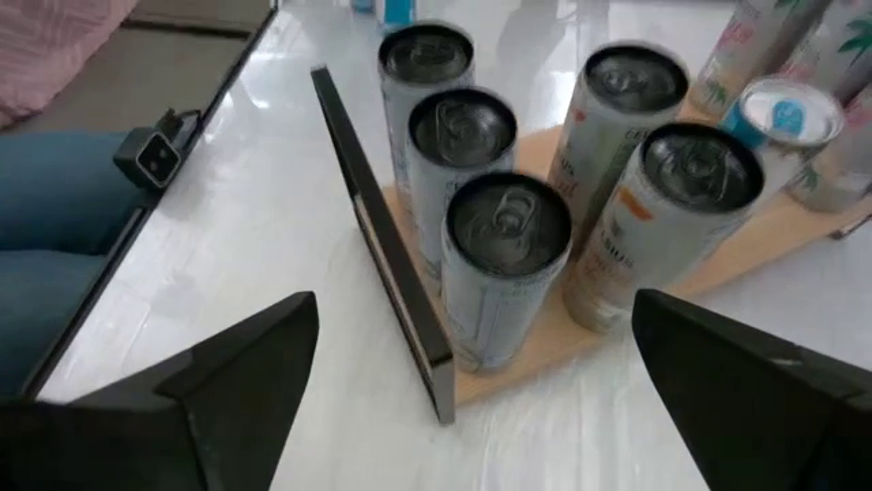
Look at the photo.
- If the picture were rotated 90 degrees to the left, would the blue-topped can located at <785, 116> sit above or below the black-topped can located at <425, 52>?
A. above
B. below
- A. above
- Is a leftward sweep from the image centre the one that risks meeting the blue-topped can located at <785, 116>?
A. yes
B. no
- B. no
